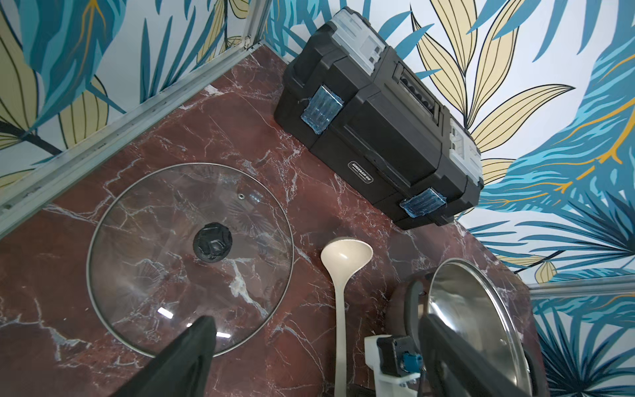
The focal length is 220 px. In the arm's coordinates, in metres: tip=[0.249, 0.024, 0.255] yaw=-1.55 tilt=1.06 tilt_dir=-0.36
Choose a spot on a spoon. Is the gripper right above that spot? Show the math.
Spoon: at (347, 252)
Spot straight below the gripper: (210, 320)
Offset right in the image ≈ 0.188 m
Offset up in the image ≈ 0.094 m
Image right, in the arm's axes = (cos(yaw), sin(yaw)) = (cos(-1.55), sin(-1.55)) = (0.021, -1.000)
Image up, in the arm's axes = (-sin(yaw), cos(yaw)) = (1.000, 0.021)
Move = offset right * image right + offset up * image up = 0.188 * (0.021, -1.000) + 0.094 * (1.000, 0.021) = (0.098, -0.186) m
Target = tip + move = (0.249, 0.024) + (0.098, -0.186) = (0.347, -0.162) m
Distance to move = sqrt(0.098^2 + (-0.186)^2) = 0.210 m
Lined up (within 0.02 m)? 0.210 >= 0.02, so no
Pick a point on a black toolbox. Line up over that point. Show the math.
Black toolbox: at (358, 108)
Spot straight below the gripper: (210, 320)
Offset right in the image ≈ 0.134 m
Offset up in the image ≈ 0.279 m
Image right, in the arm's axes = (cos(yaw), sin(yaw)) = (cos(-1.55), sin(-1.55)) = (0.021, -1.000)
Image up, in the arm's axes = (-sin(yaw), cos(yaw)) = (1.000, 0.021)
Move = offset right * image right + offset up * image up = 0.134 * (0.021, -1.000) + 0.279 * (1.000, 0.021) = (0.282, -0.128) m
Target = tip + move = (0.249, 0.024) + (0.282, -0.128) = (0.531, -0.104) m
Distance to move = sqrt(0.282^2 + (-0.128)^2) = 0.310 m
Lined up before the move (within 0.02 m)? 0.310 >= 0.02, so no
